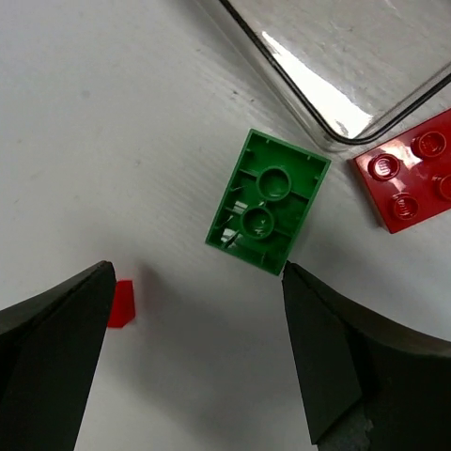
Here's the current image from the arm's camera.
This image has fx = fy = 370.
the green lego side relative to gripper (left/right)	right
